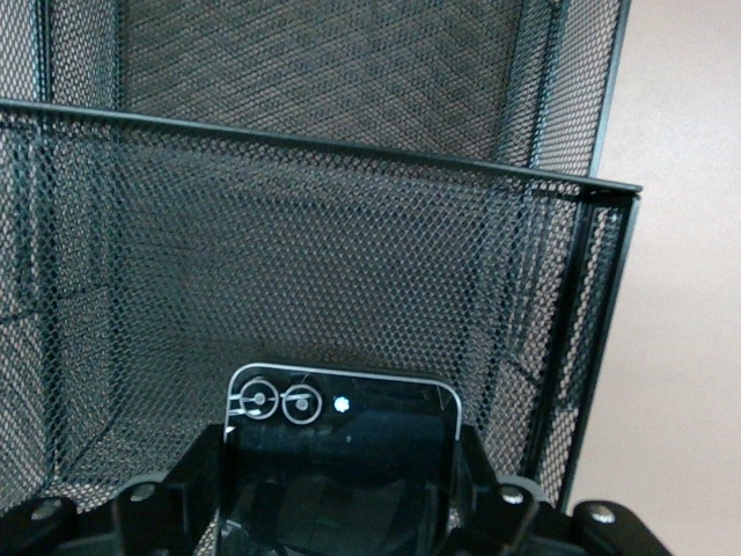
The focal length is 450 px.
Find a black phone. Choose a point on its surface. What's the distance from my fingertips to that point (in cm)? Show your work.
Where the fingertips would meet: pixel (343, 443), depth ≈ 16.4 cm
Black phone: pixel (338, 462), depth ≈ 14.0 cm
Ahead = object depth − fingertip depth = 14.0 − 16.4 = -2.4 cm
Right of the fingertips ≈ 0.0 cm
Down from the fingertips ≈ -0.3 cm
Distance = √(ahead² + right² + down²) = √((-2.4)² + 0.0² + (-0.3)²) = 2.4 cm
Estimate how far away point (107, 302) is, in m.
0.283
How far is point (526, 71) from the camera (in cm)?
26.0
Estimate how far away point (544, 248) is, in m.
0.199
